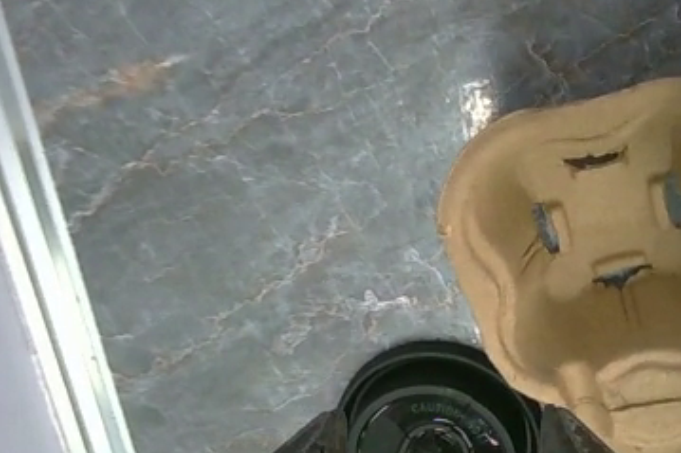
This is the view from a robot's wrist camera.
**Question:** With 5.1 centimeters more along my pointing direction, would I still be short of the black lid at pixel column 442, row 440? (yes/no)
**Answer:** Yes

